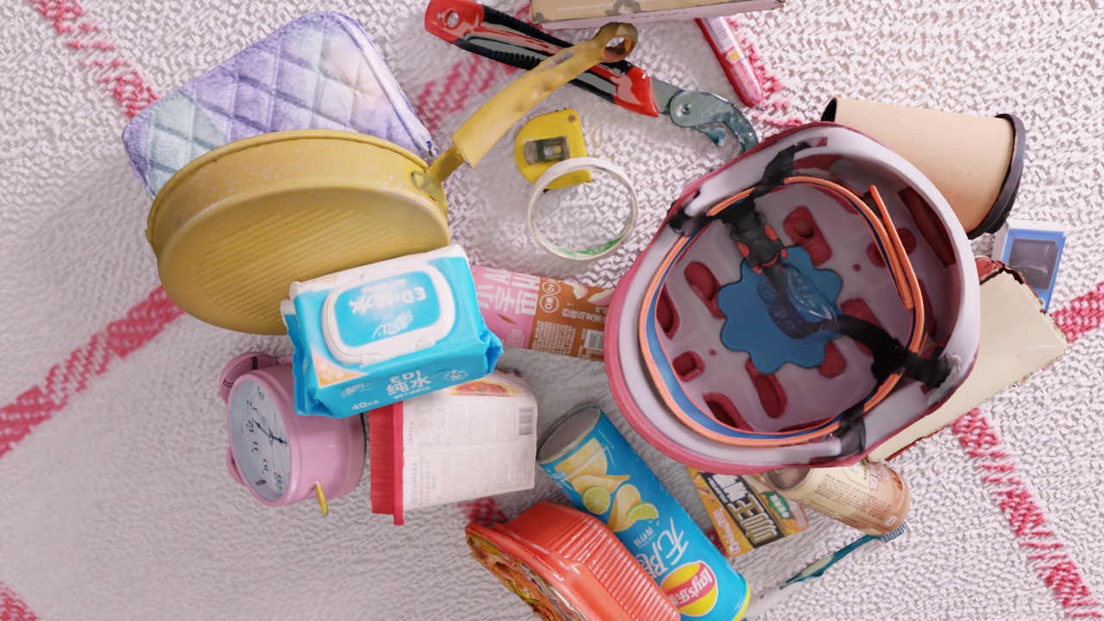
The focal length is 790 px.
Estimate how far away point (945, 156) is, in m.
0.53
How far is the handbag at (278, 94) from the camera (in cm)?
57.7
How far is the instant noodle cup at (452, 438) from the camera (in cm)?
61.9
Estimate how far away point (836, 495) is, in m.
0.61
